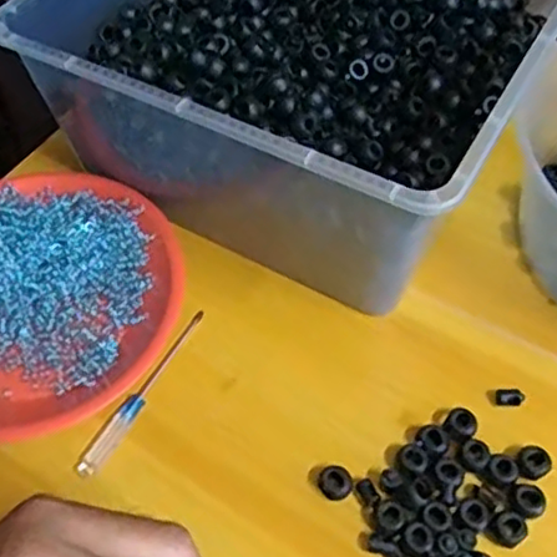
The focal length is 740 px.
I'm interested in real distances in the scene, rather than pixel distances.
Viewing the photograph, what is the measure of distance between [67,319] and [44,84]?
0.150m

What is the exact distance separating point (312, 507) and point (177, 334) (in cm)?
13.5

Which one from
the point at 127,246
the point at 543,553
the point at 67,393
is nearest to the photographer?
the point at 543,553

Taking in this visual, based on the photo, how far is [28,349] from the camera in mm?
455

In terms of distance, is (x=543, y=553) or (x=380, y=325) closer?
(x=543, y=553)

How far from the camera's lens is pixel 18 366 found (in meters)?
0.450

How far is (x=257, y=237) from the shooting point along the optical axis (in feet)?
1.547

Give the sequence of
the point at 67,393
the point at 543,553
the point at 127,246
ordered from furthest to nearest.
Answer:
the point at 127,246 → the point at 67,393 → the point at 543,553

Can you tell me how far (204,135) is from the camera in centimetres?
43.6

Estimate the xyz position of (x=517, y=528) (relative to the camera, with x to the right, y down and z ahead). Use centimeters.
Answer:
(12.1, 12.7, 39.4)

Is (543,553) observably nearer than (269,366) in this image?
Yes

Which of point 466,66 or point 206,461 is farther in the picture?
point 466,66

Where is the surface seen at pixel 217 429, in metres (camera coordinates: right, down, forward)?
(-0.036, 0.087, 0.432)

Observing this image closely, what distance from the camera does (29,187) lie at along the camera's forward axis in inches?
20.07

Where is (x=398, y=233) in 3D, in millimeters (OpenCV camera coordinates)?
(62, -24, 389)

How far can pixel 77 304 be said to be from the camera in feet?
1.542

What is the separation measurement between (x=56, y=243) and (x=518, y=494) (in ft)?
1.031

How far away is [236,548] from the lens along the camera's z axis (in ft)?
1.306

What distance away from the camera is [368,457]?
1.392ft

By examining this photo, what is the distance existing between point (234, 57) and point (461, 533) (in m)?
0.313

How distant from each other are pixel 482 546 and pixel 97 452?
0.210 metres

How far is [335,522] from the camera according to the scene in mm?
402

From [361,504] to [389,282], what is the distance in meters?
0.123
